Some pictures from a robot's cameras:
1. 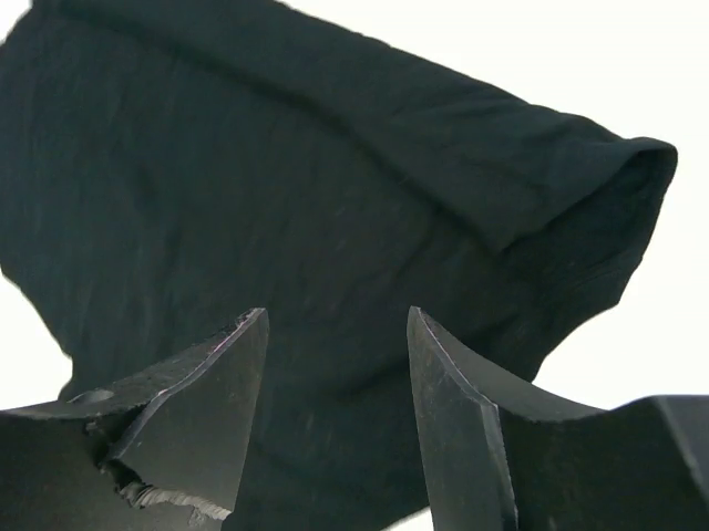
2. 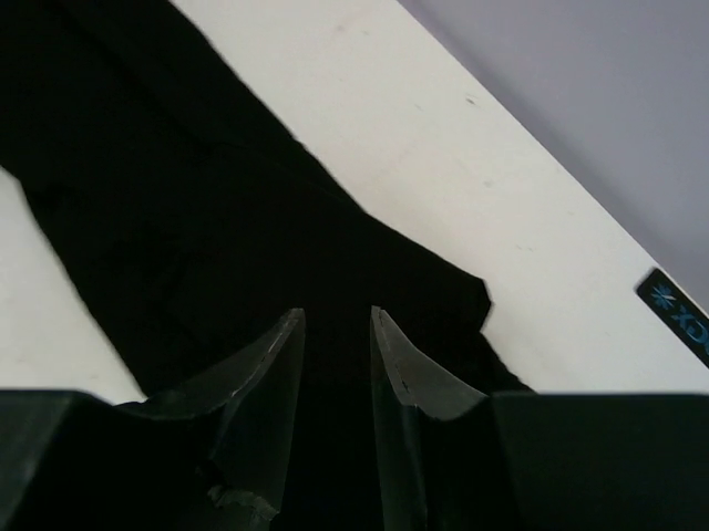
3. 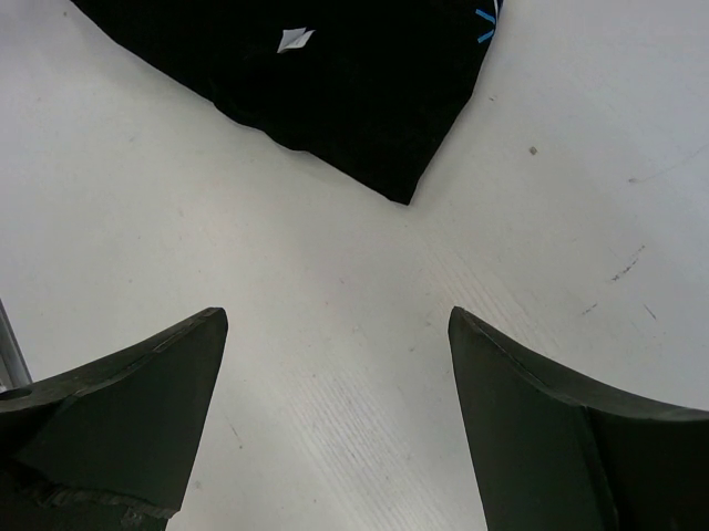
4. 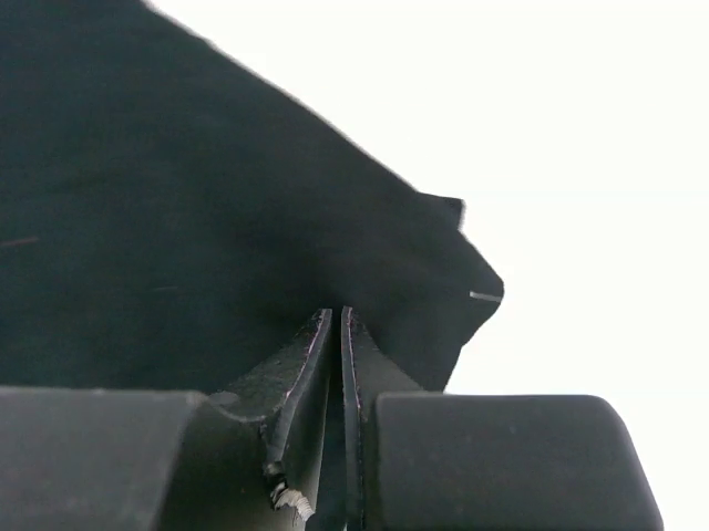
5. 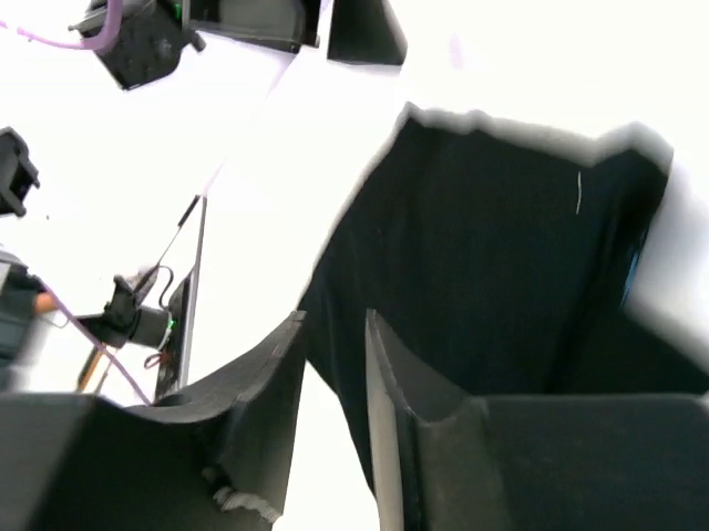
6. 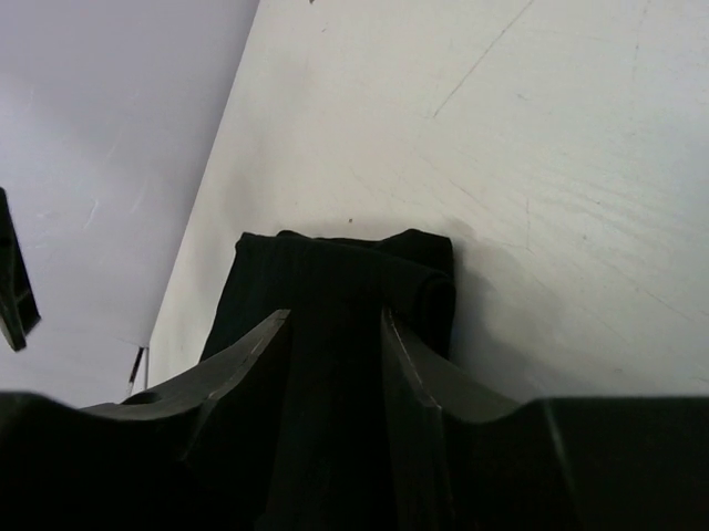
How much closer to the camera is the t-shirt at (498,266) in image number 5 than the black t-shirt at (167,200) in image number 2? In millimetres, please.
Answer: 79 mm
